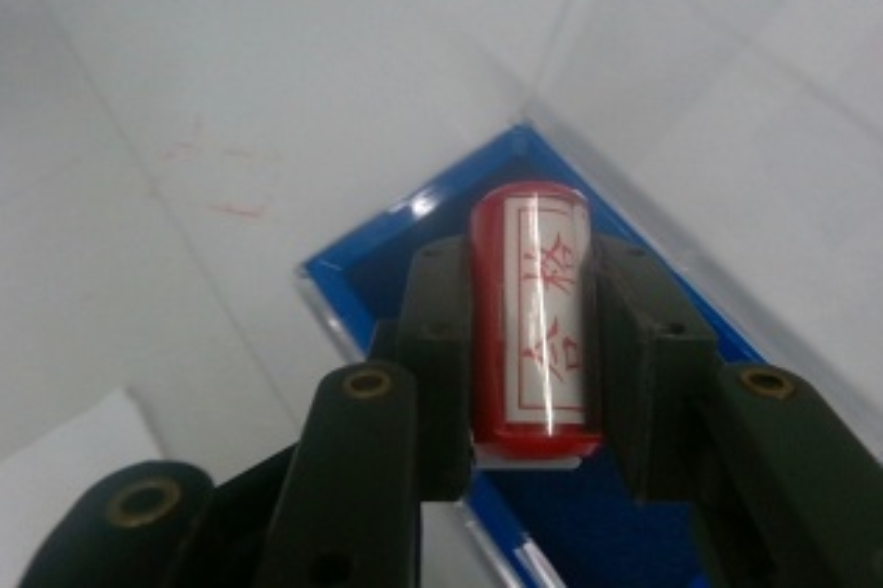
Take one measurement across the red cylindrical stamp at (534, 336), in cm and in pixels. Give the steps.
Actual span ≈ 4.3 cm
Endpoints: (532, 182), (536, 458)
Span in pixels = √((536 − 532)² + (458 − 182)²) = 276 px
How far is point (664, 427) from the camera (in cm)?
7.4
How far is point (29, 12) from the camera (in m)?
0.253
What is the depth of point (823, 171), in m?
0.198
